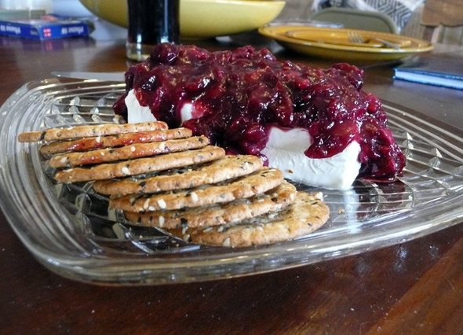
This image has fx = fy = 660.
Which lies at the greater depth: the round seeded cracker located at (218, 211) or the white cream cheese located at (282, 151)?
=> The white cream cheese
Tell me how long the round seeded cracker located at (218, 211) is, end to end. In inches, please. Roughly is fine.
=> 2 in
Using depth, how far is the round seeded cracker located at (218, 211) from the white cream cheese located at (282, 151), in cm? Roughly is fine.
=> 7 cm
